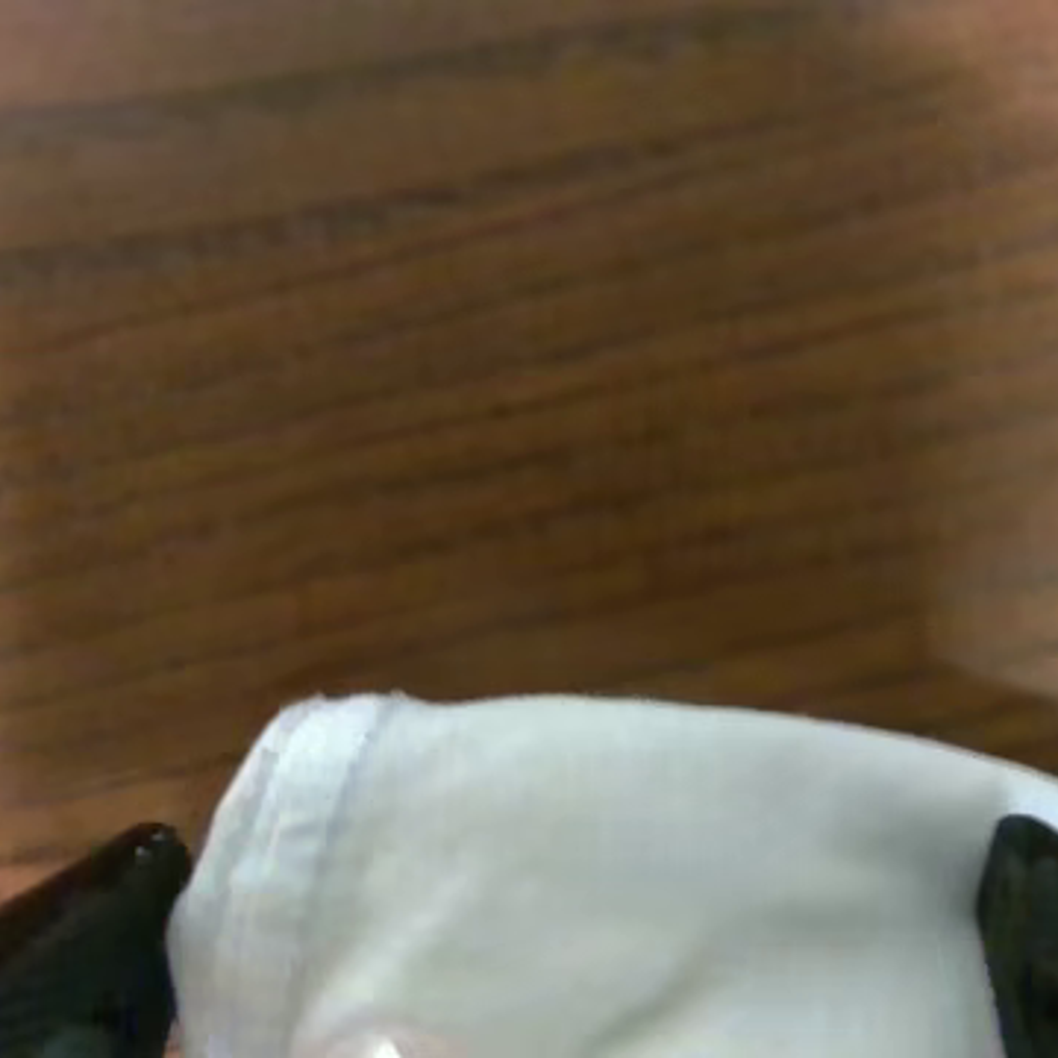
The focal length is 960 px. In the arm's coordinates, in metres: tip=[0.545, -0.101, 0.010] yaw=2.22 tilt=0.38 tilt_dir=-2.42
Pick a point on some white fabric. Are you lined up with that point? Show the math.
White fabric: at (518, 877)
Going straight down, the gripper lands at: (560, 857)
Gap right in the image ≈ -0.004 m
Gap up in the image ≈ -0.002 m
Image right, in the arm's axes = (cos(yaw), sin(yaw)) = (cos(2.22), sin(2.22)) = (-0.605, 0.797)
Image up, in the arm's axes = (-sin(yaw), cos(yaw)) = (-0.797, -0.605)
Move = gap right × image right + gap up × image up = -0.004 × (-0.605, 0.797) + (-0.002) × (-0.797, -0.605) = (0.004, -0.002) m
New position = tip + move = (0.545, -0.101) + (0.004, -0.002) = (0.549, -0.103) m
Distance to move = √(0.004² + (-0.002)²) = 0.004 m
Lined up (within 0.02 m)? 0.004 < 0.02, so yes
